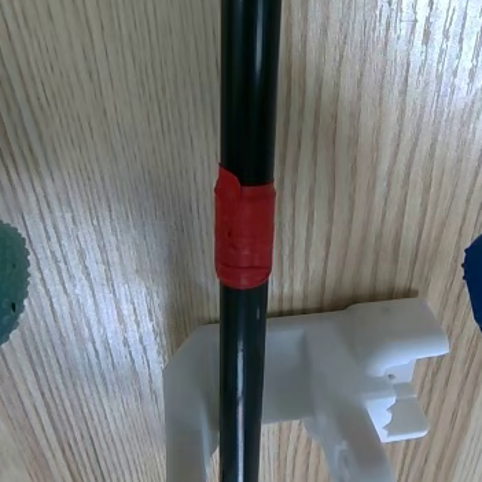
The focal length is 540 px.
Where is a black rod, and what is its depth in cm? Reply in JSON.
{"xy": [246, 110], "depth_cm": 10.1}
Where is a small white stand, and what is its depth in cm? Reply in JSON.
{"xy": [322, 378], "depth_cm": 15.5}
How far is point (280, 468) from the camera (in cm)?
21.6
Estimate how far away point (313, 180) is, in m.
0.145
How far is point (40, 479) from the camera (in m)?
0.190
